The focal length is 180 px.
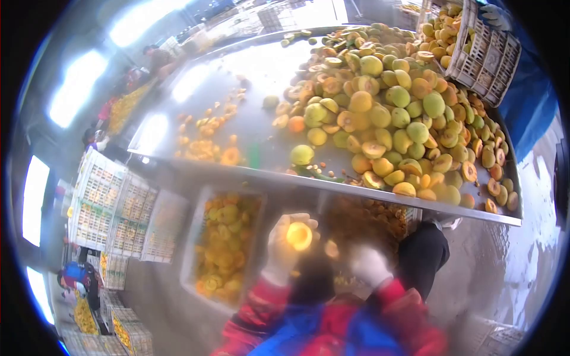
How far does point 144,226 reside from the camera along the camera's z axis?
83.0cm

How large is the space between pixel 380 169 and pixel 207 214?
2.441 ft

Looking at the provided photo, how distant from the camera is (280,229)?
0.347m

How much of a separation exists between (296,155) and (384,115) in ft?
0.884

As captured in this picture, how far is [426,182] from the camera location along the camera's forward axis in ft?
1.148

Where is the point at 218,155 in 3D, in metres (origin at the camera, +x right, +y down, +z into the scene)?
(-0.277, -0.112, 0.658)

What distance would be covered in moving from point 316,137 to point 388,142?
21.4cm

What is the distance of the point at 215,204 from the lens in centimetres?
78.7

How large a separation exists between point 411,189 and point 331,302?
32.0 centimetres

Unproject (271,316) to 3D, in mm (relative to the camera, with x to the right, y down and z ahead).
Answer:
(-38, 262, 290)

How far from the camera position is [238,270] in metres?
0.653

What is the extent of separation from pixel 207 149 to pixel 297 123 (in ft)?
1.257

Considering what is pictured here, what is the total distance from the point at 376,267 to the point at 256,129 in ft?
2.081

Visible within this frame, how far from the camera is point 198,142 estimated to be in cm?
72.6

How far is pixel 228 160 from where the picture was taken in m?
0.603

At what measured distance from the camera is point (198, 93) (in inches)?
55.37

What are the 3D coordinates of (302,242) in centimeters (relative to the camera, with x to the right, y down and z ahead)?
(2.4, 12.1, 36.2)

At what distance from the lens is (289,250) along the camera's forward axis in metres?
0.346
